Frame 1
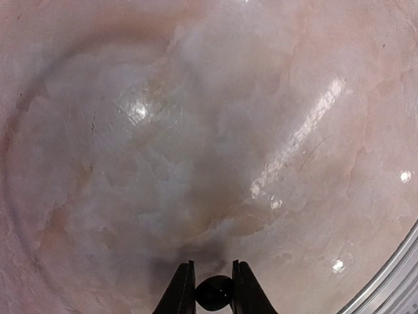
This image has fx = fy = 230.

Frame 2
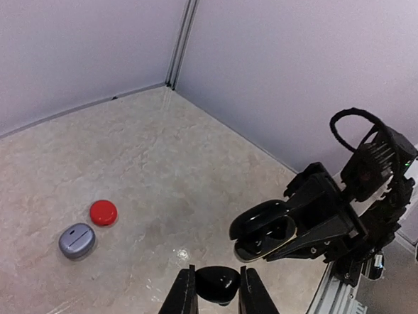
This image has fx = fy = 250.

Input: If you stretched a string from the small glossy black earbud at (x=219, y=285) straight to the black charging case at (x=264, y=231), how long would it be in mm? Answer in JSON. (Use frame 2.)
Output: {"estimate_mm": 106}
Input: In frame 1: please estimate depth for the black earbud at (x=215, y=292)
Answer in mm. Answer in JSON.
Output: {"estimate_mm": 88}
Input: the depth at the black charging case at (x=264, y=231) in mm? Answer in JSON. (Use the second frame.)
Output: {"estimate_mm": 179}
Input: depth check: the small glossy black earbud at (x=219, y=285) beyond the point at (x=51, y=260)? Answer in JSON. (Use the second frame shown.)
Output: {"estimate": false}
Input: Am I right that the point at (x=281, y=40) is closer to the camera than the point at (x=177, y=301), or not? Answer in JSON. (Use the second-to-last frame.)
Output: {"estimate": false}
